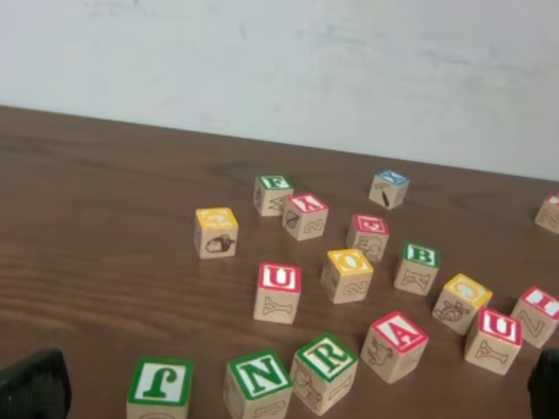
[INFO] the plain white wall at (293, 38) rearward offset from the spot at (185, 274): 18.5 cm
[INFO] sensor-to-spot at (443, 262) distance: 43.8 cm
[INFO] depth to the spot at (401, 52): 56.4 cm
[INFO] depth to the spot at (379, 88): 58.7 cm
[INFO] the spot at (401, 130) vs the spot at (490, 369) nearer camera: the spot at (490, 369)
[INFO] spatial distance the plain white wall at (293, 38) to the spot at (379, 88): 12.5 cm
